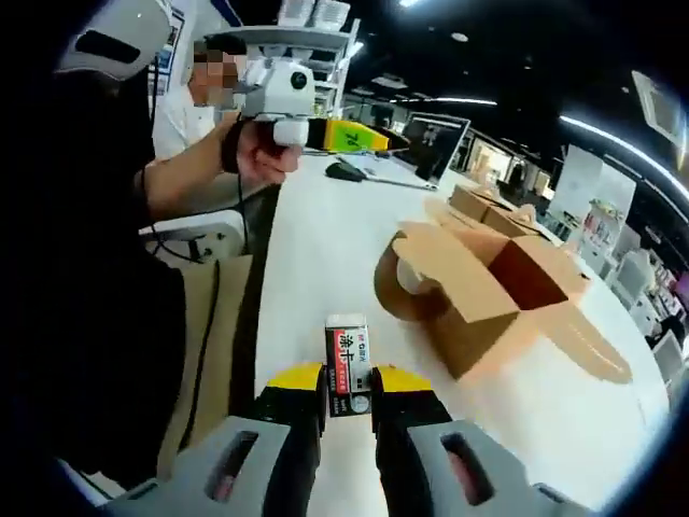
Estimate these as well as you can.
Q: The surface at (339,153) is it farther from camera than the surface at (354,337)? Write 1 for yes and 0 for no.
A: 1
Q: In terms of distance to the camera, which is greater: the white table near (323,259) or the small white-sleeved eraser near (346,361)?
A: The white table
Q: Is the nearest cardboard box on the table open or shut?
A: The nearest cardboard box is open.
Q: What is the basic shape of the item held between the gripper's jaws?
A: A rectangular block
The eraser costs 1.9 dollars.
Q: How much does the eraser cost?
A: 1.9 dollars
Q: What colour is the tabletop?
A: White
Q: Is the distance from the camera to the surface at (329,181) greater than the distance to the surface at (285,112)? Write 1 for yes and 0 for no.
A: 1
